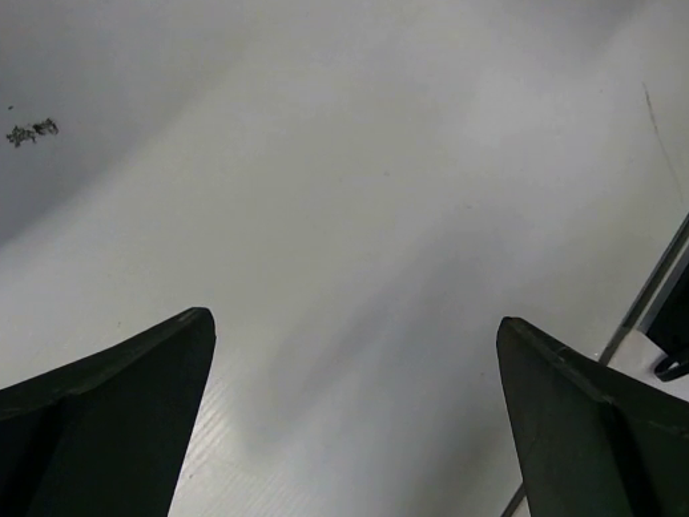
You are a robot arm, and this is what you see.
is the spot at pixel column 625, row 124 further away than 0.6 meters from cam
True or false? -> False
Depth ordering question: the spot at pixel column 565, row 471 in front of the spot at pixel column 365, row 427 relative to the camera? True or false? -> True
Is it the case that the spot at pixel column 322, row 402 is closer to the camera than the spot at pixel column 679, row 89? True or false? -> True
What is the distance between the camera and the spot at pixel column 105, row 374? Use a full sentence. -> The camera's distance to the spot at pixel column 105, row 374 comes out to 0.095 meters.
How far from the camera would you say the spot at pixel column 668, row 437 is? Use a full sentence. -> The spot at pixel column 668, row 437 sits 0.062 meters from the camera.
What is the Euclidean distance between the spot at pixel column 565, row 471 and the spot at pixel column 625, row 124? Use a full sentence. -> The straight-line distance between the spot at pixel column 565, row 471 and the spot at pixel column 625, row 124 is 0.382 meters.
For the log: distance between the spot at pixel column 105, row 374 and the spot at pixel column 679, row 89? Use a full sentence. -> The Euclidean distance from the spot at pixel column 105, row 374 to the spot at pixel column 679, row 89 measures 0.477 meters.
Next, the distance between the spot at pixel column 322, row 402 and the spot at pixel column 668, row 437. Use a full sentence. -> The real-world distance between the spot at pixel column 322, row 402 and the spot at pixel column 668, row 437 is approximately 0.272 meters.
